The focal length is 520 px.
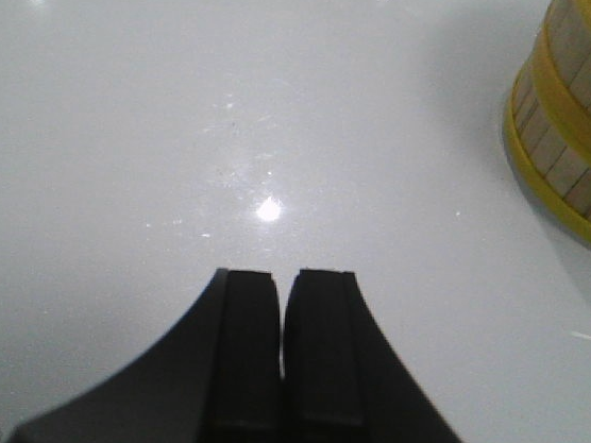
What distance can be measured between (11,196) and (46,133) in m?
0.055

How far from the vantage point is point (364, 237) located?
13.35 inches

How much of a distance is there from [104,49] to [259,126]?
0.153 meters

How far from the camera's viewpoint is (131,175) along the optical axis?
358 mm

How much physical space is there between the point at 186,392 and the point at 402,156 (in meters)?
0.320

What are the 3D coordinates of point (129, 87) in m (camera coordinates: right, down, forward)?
(-0.130, -0.104, 0.399)

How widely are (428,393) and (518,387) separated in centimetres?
4.9

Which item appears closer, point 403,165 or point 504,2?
point 403,165

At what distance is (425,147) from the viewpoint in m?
0.377

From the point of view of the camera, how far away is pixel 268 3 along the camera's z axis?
453 mm

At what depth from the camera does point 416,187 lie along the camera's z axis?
0.360 m

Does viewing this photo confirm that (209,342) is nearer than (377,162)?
Yes

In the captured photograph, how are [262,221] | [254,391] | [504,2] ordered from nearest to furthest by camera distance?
[254,391] < [262,221] < [504,2]

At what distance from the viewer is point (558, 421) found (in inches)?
11.30

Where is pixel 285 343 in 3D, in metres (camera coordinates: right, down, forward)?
(-0.002, 0.023, 0.102)

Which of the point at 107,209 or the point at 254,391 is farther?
the point at 107,209

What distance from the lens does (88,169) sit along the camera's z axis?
0.360 m

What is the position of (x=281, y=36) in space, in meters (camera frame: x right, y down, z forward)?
(-0.012, -0.156, 0.432)

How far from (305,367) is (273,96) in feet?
1.105

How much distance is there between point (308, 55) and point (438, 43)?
11.0cm

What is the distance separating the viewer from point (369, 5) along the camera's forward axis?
0.456 meters

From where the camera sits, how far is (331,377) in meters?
0.082

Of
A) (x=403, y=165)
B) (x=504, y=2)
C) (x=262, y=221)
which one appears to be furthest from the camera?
(x=504, y=2)
